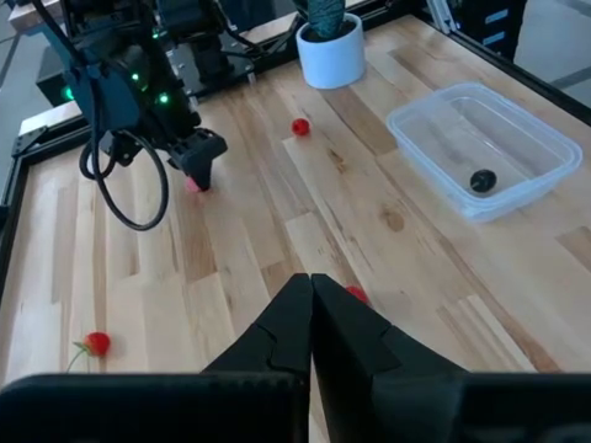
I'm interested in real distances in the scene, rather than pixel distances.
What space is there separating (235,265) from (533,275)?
0.290 metres

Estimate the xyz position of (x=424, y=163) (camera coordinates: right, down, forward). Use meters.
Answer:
(0.144, -0.065, 0.453)

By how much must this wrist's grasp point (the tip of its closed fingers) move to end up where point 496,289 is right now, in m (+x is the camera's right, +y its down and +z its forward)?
(0.173, 0.041, 0.250)

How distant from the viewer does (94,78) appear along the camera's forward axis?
364 millimetres

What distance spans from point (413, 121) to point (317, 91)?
0.558ft

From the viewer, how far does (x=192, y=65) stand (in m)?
0.711

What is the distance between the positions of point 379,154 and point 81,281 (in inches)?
15.68

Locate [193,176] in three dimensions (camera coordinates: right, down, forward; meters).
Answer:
(-0.122, -0.054, 0.473)

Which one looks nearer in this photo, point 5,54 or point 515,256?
point 515,256

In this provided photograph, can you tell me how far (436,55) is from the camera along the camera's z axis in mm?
622

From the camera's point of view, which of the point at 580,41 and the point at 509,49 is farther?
the point at 580,41

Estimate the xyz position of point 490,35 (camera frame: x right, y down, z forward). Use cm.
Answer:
(38.8, -37.1, 80.6)

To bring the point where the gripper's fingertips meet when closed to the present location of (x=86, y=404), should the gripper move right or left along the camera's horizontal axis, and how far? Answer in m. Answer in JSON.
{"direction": "left", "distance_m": 0.024}

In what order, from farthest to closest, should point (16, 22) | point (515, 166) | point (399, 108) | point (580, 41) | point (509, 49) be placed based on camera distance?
point (580, 41) → point (16, 22) → point (509, 49) → point (399, 108) → point (515, 166)

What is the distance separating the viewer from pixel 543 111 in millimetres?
492

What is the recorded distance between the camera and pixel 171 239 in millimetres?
486

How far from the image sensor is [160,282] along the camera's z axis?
44.6 centimetres

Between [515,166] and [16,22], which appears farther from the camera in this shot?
[16,22]

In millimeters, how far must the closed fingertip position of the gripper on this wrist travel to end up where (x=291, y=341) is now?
43

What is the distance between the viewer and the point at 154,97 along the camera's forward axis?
0.400 meters

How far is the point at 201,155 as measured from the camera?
45.7 centimetres

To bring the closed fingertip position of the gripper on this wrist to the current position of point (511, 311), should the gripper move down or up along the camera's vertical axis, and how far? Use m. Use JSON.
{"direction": "down", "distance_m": 0.057}

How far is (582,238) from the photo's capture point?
14.78 inches

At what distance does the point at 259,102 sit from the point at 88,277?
0.364 metres

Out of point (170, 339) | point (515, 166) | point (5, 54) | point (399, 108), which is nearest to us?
point (170, 339)

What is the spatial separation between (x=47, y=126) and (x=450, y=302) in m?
0.740

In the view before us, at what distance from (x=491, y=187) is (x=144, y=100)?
0.369m
